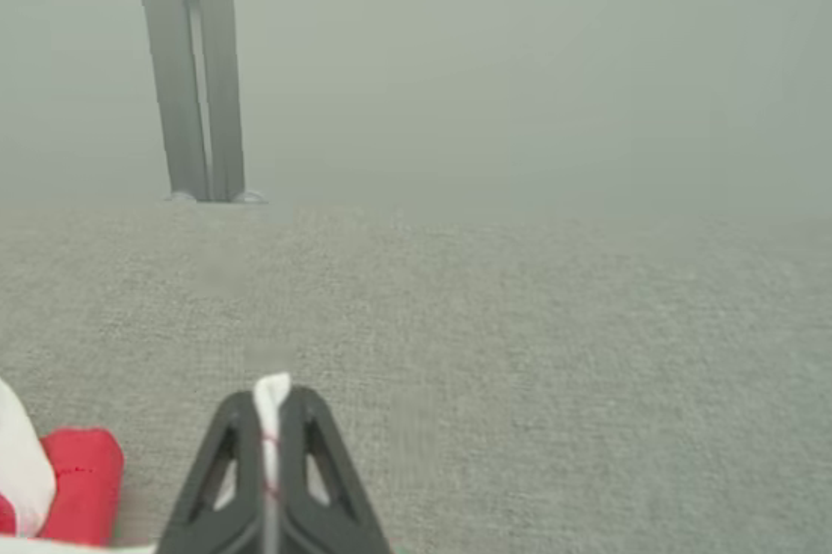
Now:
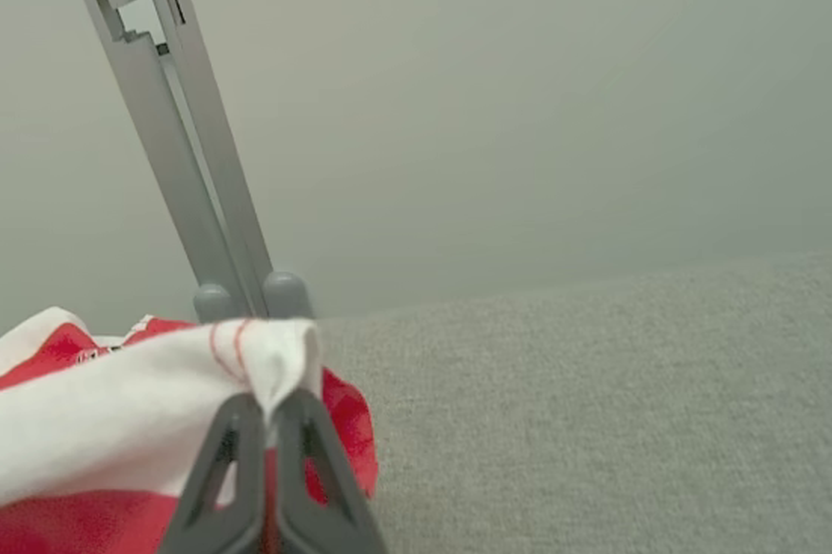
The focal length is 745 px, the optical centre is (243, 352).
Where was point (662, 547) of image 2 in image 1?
[599, 359]
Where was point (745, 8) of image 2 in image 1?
[691, 36]
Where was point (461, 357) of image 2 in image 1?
[445, 235]
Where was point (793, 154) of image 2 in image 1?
[702, 171]
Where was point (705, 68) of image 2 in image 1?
[650, 81]
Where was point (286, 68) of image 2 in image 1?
[299, 0]
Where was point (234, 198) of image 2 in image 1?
[223, 114]
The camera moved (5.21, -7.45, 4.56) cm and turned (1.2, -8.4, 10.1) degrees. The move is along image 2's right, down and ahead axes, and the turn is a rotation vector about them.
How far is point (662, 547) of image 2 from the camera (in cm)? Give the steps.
In image 1: (599, 359)
Lens distortion: small
With the camera's turn undone = (599, 359) rotated by (-1.2, 8.4, -10.1) degrees = (740, 298)
Parallax in y = 298 - 547 = -249 px
Pixels from centre = 298 - 352 = -54 px
Depth = (focal length · move down - pixels from centre · move ahead) / parallax = (745 · (-7.45) - (-54) · 4.56) / (-249) = (-5550.25 - (-246.24)) / (-249) = -5304.01 / (-249) = 21.3 cm
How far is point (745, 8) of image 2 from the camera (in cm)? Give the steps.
In image 1: (691, 36)
Lens distortion: too large to triangulate
Estimated depth ≈ 48.3 cm
